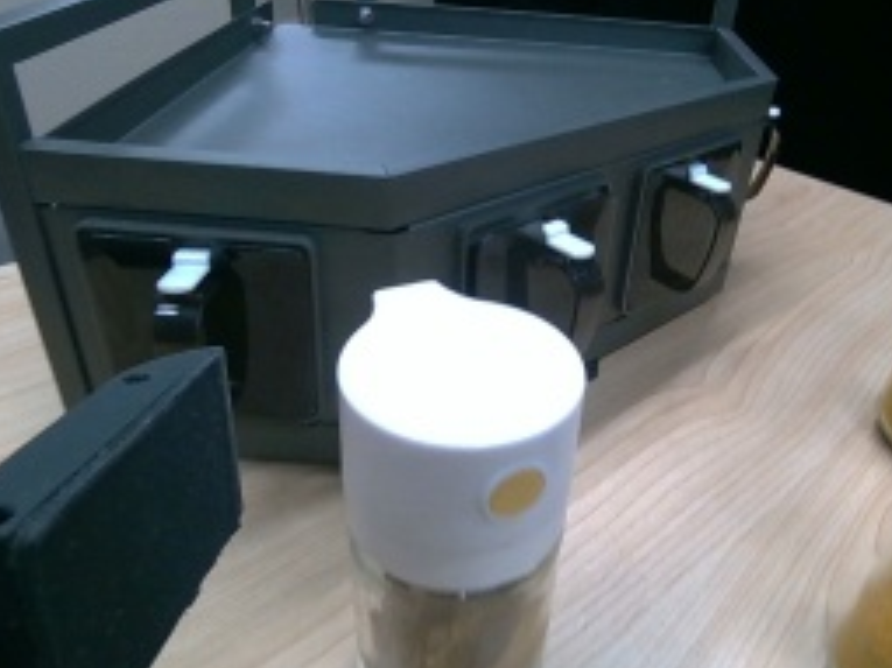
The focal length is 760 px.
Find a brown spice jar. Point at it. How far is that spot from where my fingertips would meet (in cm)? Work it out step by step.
Where the fingertips would meet: at (568, 380), depth ≈ 11.4 cm
Brown spice jar: at (459, 515), depth ≈ 18.5 cm
Ahead = object depth - fingertip depth = 18.5 - 11.4 = 7.1 cm
Right of the fingertips ≈ -2.0 cm
Down from the fingertips ≈ 3.8 cm
Distance = sqrt(ahead^2 + right^2 + down^2) = sqrt(7.1^2 + (-2.0)^2 + 3.8^2) = 8.3 cm
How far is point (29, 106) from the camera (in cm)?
133.9
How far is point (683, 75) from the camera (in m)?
0.46
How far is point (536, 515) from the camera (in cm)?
19.4
